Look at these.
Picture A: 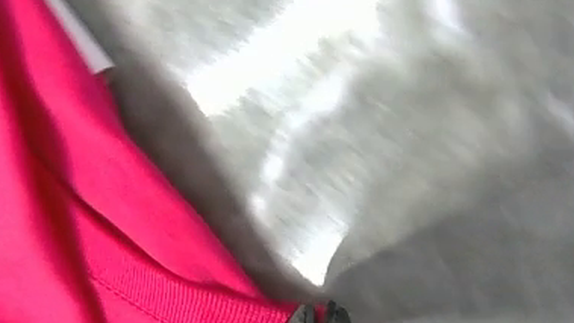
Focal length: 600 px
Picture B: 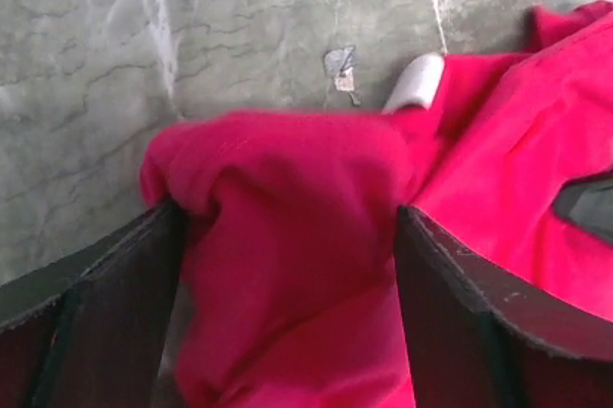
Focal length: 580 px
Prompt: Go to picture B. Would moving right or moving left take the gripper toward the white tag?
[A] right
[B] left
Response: [A] right

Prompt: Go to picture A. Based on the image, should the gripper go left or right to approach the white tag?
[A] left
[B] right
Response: [A] left

